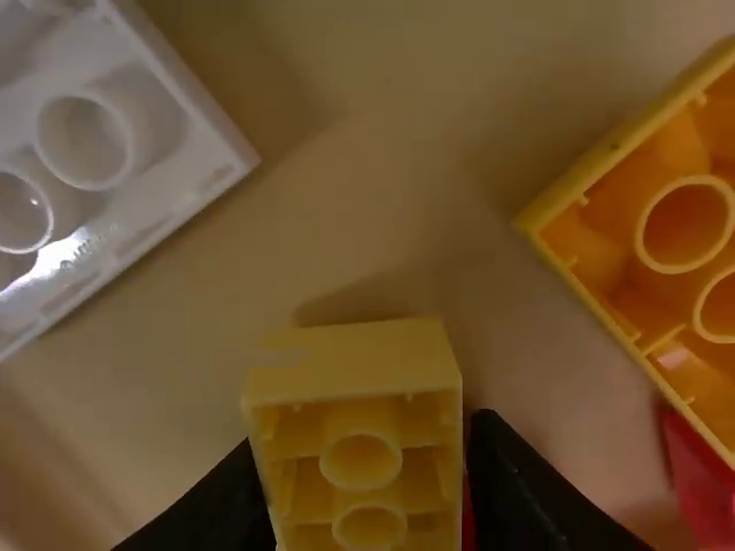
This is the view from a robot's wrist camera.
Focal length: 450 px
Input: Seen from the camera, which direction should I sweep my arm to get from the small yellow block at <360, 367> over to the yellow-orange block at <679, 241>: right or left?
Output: right
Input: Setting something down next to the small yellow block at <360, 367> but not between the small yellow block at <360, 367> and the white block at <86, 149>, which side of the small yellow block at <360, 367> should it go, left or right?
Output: right
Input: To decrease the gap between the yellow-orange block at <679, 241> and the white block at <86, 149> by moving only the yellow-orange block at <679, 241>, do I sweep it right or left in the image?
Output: left
